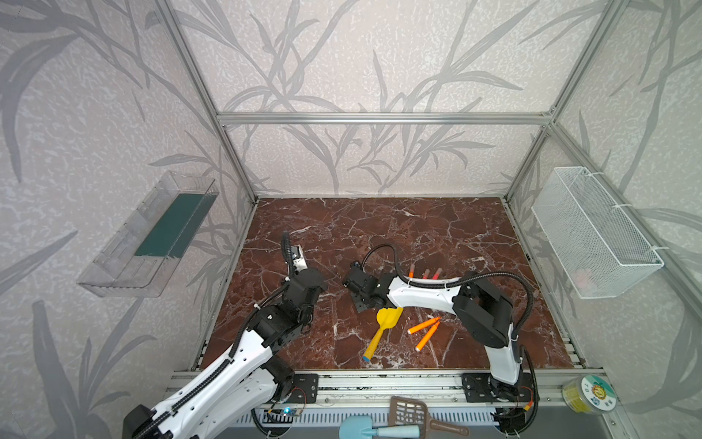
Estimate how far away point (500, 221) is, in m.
1.161
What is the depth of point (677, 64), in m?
0.603
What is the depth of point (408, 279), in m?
0.619
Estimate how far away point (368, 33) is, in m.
0.790
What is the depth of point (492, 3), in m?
0.737
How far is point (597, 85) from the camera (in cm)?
80.5
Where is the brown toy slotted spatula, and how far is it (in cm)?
(403, 411), 72.2 cm
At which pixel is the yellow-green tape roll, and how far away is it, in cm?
(591, 394), 67.2 cm
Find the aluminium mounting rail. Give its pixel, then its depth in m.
(335, 387), 0.767 m
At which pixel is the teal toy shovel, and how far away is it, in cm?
(351, 427), 69.6 cm
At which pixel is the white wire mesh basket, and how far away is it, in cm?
(604, 250), 63.2 cm
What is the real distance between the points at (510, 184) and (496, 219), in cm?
19.4
